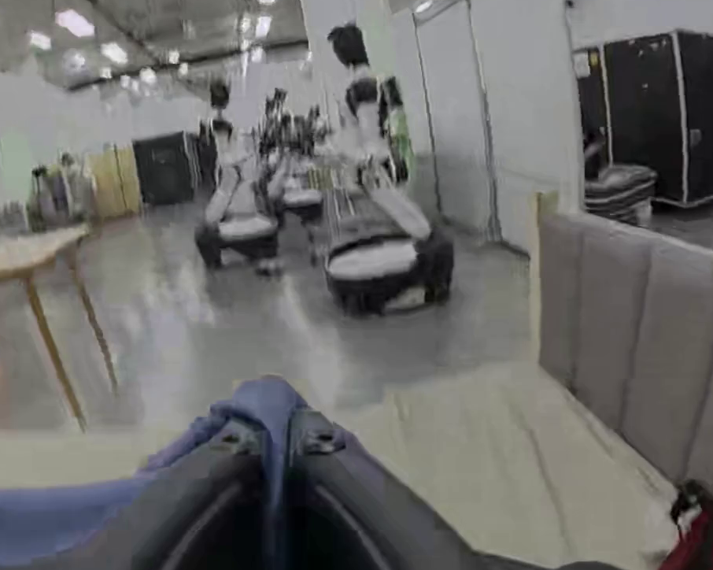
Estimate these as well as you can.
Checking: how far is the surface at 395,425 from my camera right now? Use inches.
I'd say 34.7 inches.
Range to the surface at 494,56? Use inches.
Maybe 103.2 inches.
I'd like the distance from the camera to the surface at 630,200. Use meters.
I'd estimate 3.252 meters.
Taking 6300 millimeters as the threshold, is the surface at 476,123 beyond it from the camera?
no
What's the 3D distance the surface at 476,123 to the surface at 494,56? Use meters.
I'd say 0.580 meters.
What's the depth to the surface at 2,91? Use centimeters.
About 529.6 centimeters from the camera.
